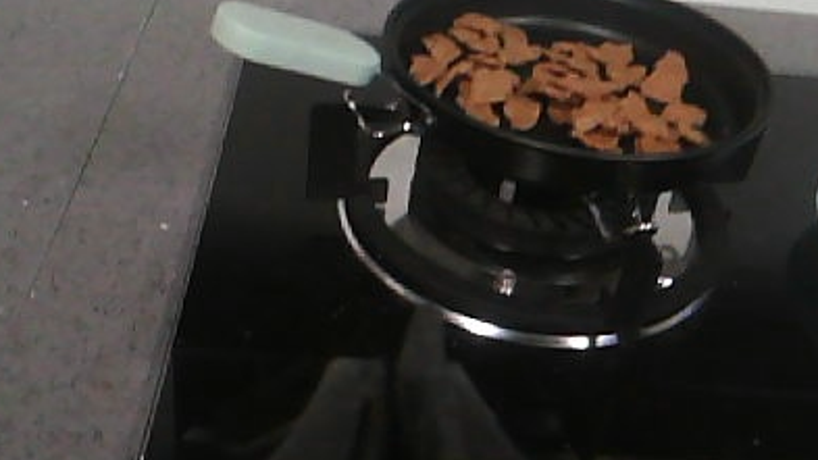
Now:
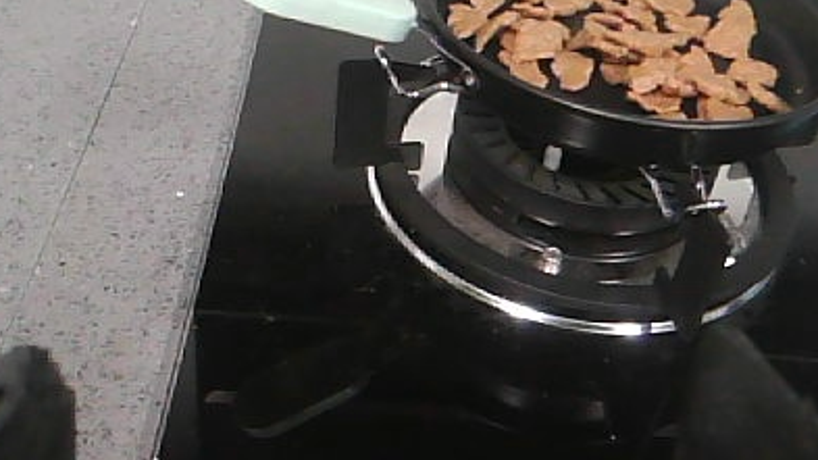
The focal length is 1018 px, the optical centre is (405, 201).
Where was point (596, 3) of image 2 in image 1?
[544, 54]
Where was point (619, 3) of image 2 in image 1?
[565, 54]
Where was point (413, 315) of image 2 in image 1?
[379, 332]
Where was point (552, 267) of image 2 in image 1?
[507, 288]
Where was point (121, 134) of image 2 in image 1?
[110, 174]
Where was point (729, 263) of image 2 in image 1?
[666, 282]
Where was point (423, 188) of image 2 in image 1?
[390, 221]
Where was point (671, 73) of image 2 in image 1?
[610, 115]
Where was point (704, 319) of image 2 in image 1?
[644, 333]
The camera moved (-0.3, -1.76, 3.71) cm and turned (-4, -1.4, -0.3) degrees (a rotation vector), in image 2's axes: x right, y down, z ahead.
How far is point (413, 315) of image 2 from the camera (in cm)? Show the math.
Match in image 1: (379, 332)
Lens distortion: small
Without the rotation = (379, 332) rotated by (4, 1.4, 0.3) degrees = (403, 260)
Shift in y = 260 - 315 = -55 px
Pixels from centre = 260 - 201 = 59 px
Depth = (focal length * move down - pixels from centre * move ahead) / shift = (1018 * (-1.76) - 59 * 3.71) / (-55) = (-1791.68 - 218.89) / (-55) = -2010.57 / (-55) = 36.6 cm
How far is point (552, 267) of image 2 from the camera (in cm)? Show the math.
Match in image 1: (507, 288)
Lens distortion: small
Without the rotation = (507, 288) rotated by (4, 1.4, 0.3) degrees = (532, 217)
Shift in y = 217 - 267 = -50 px
Pixels from centre = 217 - 201 = 16 px
Depth = (focal length * move down - pixels from centre * move ahead) / shift = (1018 * (-1.76) - 16 * 3.71) / (-50) = (-1791.68 - 59.36) / (-50) = -1851.04 / (-50) = 37.0 cm
